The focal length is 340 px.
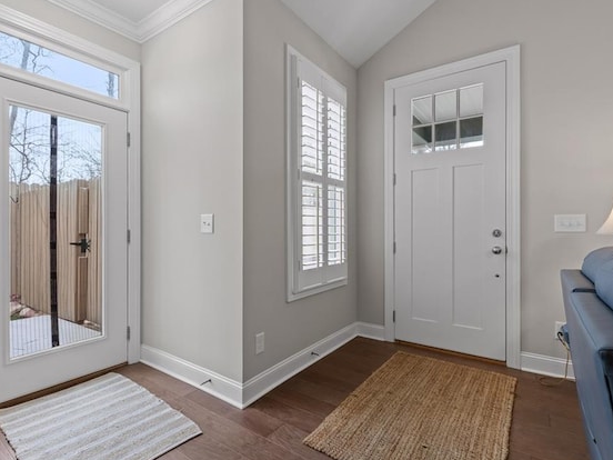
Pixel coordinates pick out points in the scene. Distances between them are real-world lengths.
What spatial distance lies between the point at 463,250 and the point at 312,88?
1838 millimetres

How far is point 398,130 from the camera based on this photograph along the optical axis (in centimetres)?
315

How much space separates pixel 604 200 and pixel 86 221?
3.69 m

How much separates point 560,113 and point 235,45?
7.74 feet

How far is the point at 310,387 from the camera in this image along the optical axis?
2321 mm

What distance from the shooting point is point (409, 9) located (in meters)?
2.93

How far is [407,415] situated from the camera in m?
1.98

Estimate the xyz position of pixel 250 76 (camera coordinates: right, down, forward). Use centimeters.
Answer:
(-36, -98, 212)

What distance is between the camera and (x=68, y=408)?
2.00 metres

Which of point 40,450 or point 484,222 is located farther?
point 484,222

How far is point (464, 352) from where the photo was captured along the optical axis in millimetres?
2874

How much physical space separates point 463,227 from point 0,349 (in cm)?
339

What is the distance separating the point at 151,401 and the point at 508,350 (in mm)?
2632

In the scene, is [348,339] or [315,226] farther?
[348,339]

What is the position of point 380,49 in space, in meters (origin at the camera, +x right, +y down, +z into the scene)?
(0.71, -1.75, 3.25)

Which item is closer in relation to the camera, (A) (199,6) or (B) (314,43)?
(A) (199,6)

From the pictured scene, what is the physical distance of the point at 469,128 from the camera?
282 centimetres

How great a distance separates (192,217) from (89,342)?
1197 millimetres

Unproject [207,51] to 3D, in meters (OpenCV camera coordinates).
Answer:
(-0.69, -1.23, 2.29)

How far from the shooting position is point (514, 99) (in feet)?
8.59

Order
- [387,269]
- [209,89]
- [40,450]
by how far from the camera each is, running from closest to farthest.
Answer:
[40,450], [209,89], [387,269]

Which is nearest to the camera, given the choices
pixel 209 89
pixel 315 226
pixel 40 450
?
pixel 40 450

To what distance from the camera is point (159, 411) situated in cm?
198
